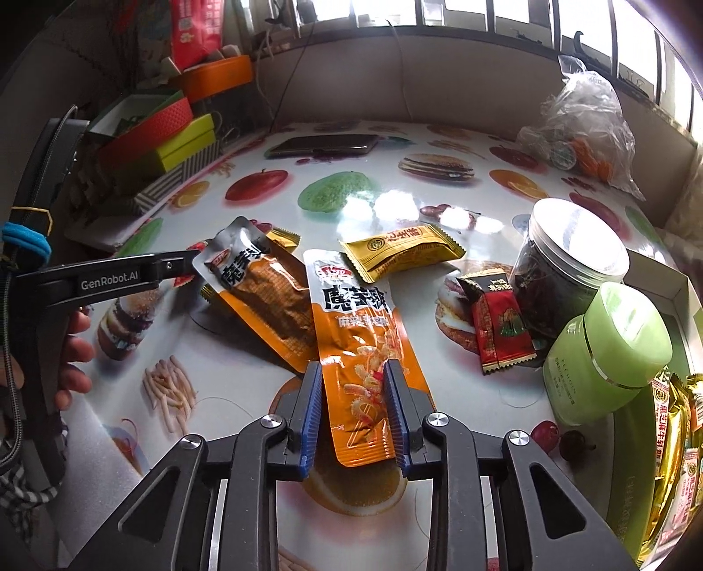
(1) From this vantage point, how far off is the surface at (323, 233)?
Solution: 219 mm
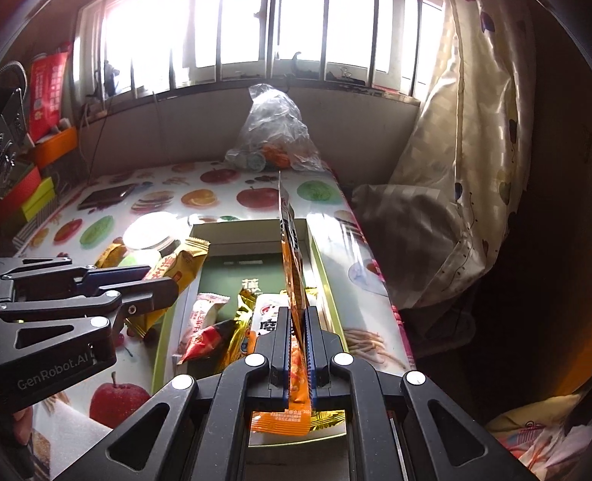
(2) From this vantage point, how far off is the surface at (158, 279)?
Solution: 117 mm
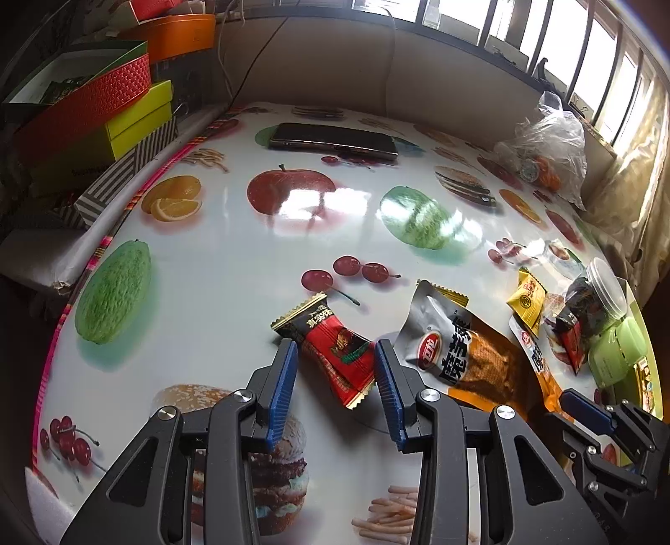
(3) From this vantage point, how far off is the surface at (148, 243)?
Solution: 167 mm
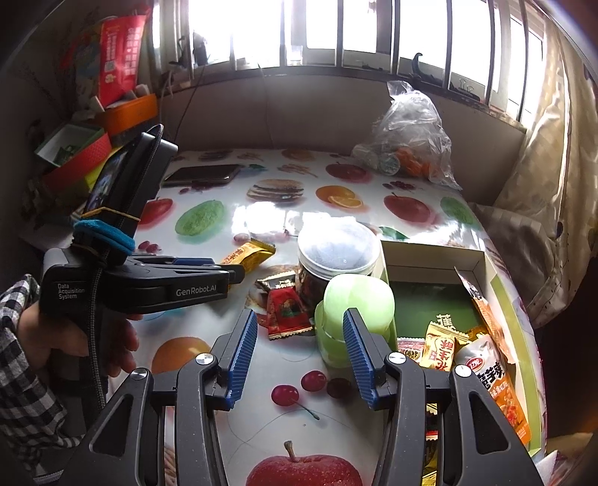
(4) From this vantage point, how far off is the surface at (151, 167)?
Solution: 103 mm
